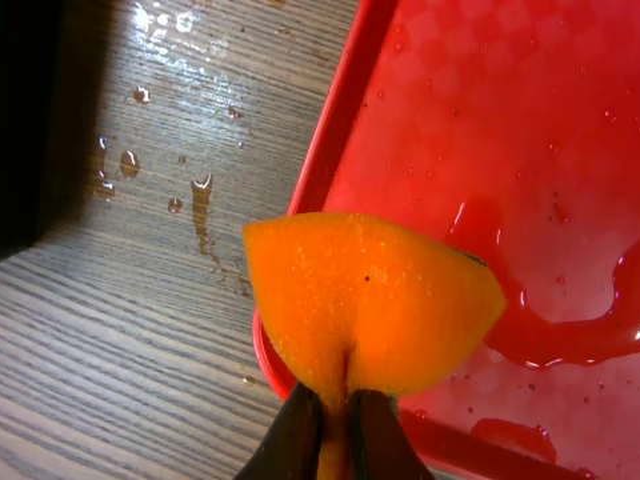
Prompt: What margin of depth does the table @ <166, 174> have over the folded sponge @ <366, 300>? [meters] Return JSON.
Response: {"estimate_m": 0.121}

Prompt: Depth of pixel <524, 370> from the viewer? [meters] Return JSON.
Response: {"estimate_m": 0.204}

Prompt: Checking: how far is pixel <235, 59> from my camera right now? [meters] Return JSON.
Response: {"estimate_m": 0.199}

Prompt: What distance separates the folded sponge @ <366, 300> from the table @ <166, 174>? [meters] Return JSON.
Response: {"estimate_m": 0.153}

Prompt: Not the pixel distance, the real one: how far is pixel <319, 320> from pixel <583, 148>? [meters] Return JSON.
Response: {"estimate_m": 0.163}

Prompt: What depth does the camera see pixel <80, 459> at? [meters] Return JSON.
Response: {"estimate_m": 0.240}

Prompt: Nearer to camera: pixel <468, 374>, or pixel <319, 320>? Return JSON.
Response: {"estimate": "pixel <319, 320>"}

Prompt: What depth would a depth sensor at the camera report for pixel <95, 55>? [meters] Return JSON.
Response: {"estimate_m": 0.205}

